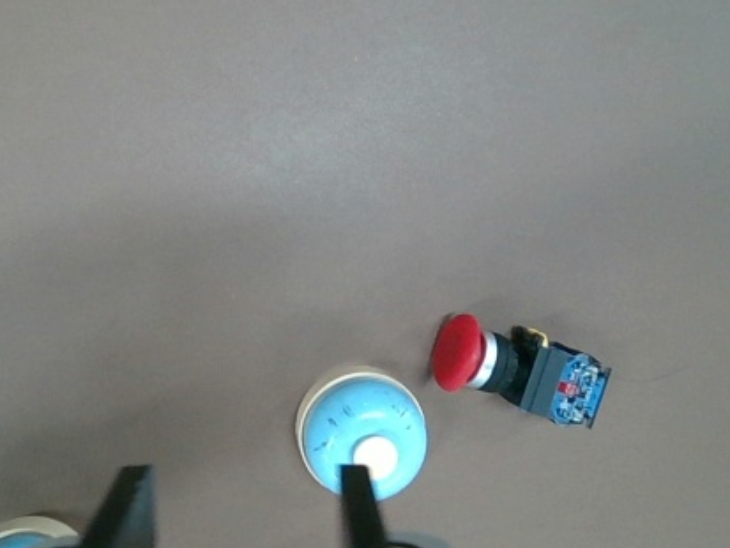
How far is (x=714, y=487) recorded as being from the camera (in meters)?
0.396

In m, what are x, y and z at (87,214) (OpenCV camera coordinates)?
(-0.133, -0.028, 0.315)

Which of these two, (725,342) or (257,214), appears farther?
(725,342)

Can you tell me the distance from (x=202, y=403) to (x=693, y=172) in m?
0.279

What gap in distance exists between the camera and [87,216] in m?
0.315

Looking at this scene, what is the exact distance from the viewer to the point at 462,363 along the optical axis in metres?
0.327

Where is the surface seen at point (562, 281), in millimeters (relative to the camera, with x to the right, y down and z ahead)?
(101, 4, 365)

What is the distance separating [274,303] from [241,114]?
0.308 ft

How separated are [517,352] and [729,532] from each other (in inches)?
6.82

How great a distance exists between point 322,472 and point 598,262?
0.177m

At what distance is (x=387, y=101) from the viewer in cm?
33.7

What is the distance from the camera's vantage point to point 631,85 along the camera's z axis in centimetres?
36.1

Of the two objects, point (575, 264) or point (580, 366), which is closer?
point (580, 366)

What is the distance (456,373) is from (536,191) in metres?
0.103

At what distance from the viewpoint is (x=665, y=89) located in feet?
1.197

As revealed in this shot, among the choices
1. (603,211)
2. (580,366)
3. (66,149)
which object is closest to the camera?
(66,149)

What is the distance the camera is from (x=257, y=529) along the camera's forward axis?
34.8cm

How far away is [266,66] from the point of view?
0.324 m

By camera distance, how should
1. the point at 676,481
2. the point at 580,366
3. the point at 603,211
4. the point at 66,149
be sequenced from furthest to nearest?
the point at 676,481, the point at 603,211, the point at 580,366, the point at 66,149

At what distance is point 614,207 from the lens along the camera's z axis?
36.7cm

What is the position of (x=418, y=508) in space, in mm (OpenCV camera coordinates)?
(26, 121, 364)

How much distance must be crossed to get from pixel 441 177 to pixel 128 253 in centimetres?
15.9

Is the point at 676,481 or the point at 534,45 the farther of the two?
the point at 676,481
